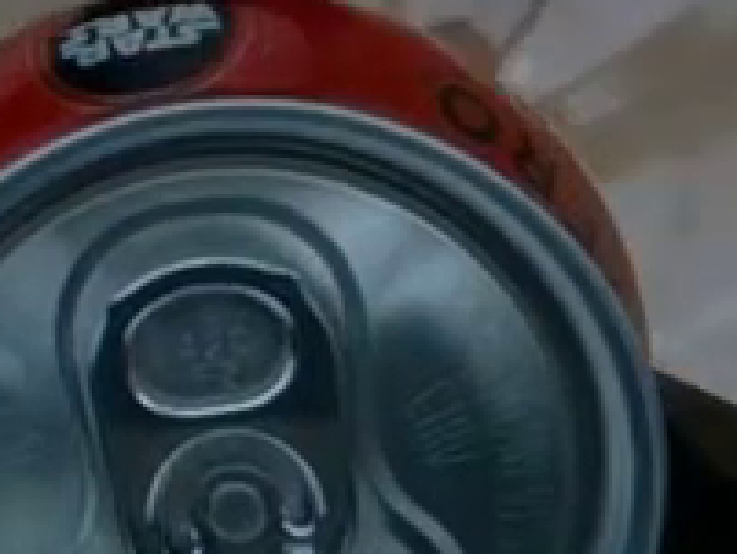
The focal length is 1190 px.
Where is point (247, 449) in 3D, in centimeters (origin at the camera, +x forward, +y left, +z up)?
(7.7, 0.8, -1.1)

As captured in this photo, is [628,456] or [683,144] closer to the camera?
[628,456]

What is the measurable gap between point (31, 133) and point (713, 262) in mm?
200

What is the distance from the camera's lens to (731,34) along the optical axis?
0.792 feet

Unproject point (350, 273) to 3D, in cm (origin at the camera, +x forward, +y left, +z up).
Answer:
(7.5, 0.1, 0.0)

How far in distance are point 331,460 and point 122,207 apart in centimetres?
2.1

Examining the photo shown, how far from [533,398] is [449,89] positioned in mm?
20

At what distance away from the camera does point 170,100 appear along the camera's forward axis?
7.1 centimetres

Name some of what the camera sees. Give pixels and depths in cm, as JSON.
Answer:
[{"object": "red can", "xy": [240, 438], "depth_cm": 7.7}]

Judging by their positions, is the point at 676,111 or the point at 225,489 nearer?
the point at 225,489

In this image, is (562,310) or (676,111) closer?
(562,310)

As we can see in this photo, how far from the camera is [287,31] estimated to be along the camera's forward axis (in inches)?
3.09

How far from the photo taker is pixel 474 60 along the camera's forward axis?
0.235 m

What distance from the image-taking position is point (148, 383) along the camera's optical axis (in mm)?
76

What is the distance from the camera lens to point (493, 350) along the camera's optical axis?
7.8 centimetres

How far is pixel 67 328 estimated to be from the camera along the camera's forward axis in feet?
0.245

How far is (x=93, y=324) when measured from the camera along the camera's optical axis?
75 millimetres
